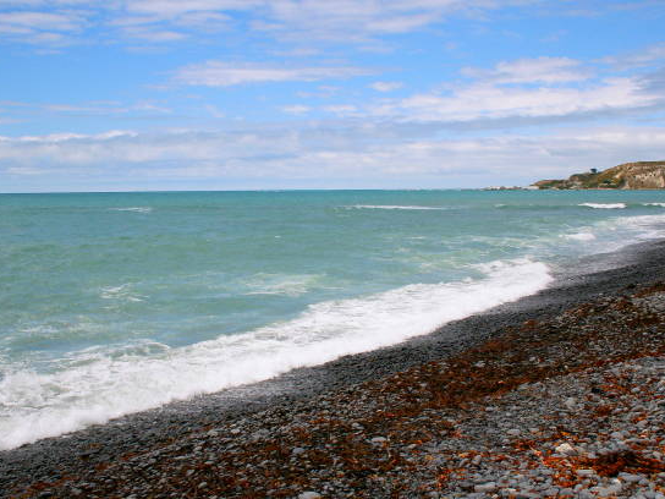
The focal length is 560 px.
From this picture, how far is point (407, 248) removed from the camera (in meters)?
35.1

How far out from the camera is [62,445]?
898 centimetres

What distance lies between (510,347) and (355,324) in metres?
5.31

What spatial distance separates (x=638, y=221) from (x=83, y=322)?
5364 cm

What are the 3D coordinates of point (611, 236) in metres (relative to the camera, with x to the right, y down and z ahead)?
(20.25, -0.93, 40.79)

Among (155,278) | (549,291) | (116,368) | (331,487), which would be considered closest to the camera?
(331,487)

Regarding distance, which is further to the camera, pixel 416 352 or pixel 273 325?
pixel 273 325

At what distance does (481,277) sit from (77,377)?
55.1 feet

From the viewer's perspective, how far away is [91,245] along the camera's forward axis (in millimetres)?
38568

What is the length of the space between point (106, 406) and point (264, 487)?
522 cm

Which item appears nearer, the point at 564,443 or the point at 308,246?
the point at 564,443

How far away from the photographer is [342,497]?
242 inches

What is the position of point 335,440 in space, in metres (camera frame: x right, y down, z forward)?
(0.04, 2.61, 7.63)

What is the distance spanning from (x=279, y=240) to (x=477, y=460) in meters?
35.9

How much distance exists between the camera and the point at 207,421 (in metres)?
9.59

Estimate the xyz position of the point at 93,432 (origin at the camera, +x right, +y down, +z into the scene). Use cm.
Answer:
(-408, 312, 950)

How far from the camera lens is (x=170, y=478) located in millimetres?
7067

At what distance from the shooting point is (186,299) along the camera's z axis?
2057 cm

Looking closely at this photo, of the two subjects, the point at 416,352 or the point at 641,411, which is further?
the point at 416,352

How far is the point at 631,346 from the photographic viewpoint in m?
10.8

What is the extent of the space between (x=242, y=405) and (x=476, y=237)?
114ft

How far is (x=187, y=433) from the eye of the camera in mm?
8974

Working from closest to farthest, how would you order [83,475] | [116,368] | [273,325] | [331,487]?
[331,487], [83,475], [116,368], [273,325]
